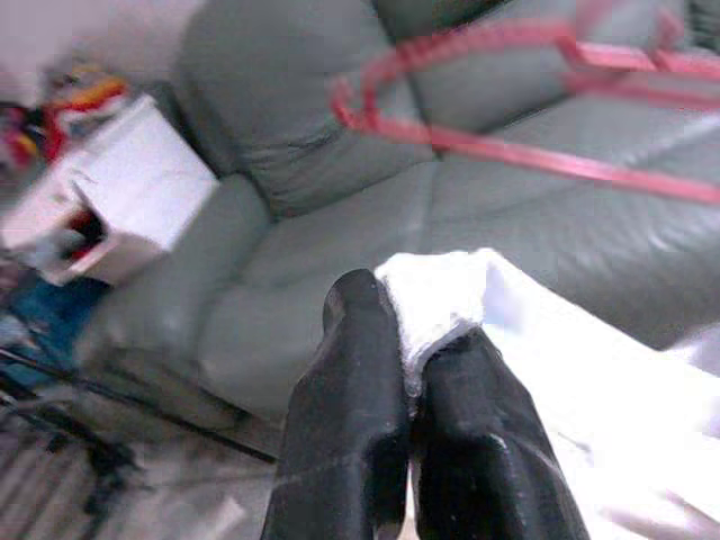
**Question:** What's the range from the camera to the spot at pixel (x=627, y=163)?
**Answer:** 71.0 centimetres

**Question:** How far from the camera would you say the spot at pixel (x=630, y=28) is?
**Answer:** 85.5 centimetres

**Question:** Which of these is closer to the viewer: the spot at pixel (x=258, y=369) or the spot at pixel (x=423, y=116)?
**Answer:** the spot at pixel (x=258, y=369)

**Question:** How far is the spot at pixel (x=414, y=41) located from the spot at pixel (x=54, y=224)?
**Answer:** 88.7 centimetres

